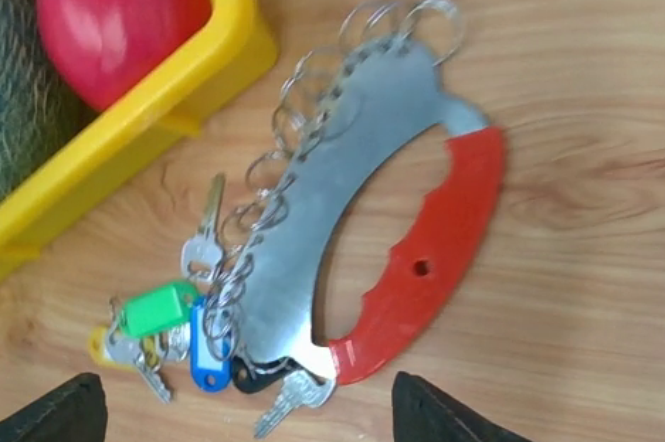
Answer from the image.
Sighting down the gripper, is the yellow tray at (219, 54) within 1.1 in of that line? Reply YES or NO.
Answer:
YES.
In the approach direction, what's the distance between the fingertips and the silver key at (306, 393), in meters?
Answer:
0.067 m.
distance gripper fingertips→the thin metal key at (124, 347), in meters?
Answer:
0.187 m.
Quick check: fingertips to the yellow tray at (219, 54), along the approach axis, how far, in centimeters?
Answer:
13.3 cm.
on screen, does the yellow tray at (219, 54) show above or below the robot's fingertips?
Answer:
Above.
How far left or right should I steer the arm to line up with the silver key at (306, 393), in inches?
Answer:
Right 1.3 in.
